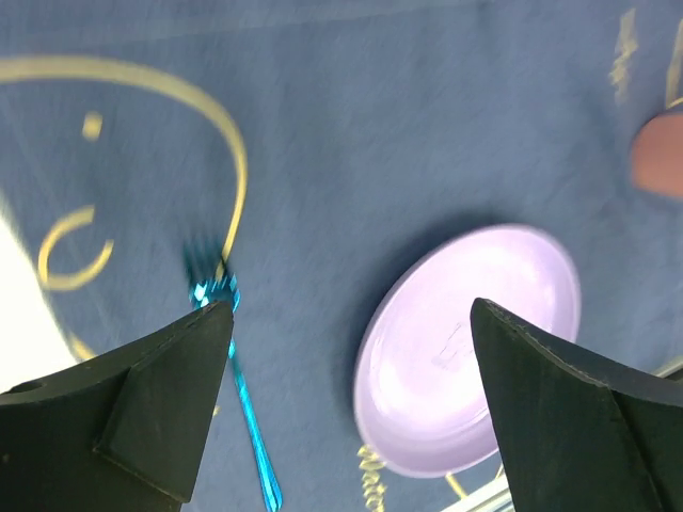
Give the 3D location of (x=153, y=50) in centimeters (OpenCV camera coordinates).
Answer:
(-8.6, -9.1, 18.2)

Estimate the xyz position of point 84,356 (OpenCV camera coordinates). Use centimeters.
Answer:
(-13.3, 5.1, 21.0)

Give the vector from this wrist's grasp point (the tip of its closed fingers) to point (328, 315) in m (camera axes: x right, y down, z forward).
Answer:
(-0.013, 0.018, 0.114)

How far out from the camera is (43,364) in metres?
0.204

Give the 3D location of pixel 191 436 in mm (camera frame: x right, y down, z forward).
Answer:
(-42, 49, 113)

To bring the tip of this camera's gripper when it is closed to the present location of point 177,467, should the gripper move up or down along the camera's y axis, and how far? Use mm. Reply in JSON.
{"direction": "down", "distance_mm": 34}

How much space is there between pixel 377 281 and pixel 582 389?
0.644 ft

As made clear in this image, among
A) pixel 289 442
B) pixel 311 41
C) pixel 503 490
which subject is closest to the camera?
pixel 311 41

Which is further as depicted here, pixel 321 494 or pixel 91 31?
pixel 321 494

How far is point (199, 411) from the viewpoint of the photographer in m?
0.119

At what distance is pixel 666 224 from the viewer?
0.386 meters

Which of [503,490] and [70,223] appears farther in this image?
[503,490]

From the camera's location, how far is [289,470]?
0.289 meters

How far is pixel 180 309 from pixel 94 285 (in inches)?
1.69

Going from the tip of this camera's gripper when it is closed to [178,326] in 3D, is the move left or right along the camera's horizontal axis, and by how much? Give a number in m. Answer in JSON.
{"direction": "left", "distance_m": 0.047}

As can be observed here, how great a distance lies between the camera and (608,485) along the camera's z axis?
2.77 inches

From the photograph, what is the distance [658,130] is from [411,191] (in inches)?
8.85

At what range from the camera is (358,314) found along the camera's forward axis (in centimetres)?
27.3

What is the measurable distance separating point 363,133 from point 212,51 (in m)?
0.088

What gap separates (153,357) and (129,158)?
0.133 m

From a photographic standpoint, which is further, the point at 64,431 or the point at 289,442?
the point at 289,442

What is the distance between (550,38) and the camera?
26.5cm

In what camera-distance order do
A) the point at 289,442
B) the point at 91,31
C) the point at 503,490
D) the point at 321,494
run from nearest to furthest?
1. the point at 91,31
2. the point at 289,442
3. the point at 321,494
4. the point at 503,490

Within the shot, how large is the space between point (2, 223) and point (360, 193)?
0.568 ft

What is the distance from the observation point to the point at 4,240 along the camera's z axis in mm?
182

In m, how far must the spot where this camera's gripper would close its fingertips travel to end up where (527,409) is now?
0.067

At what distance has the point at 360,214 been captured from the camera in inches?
9.90
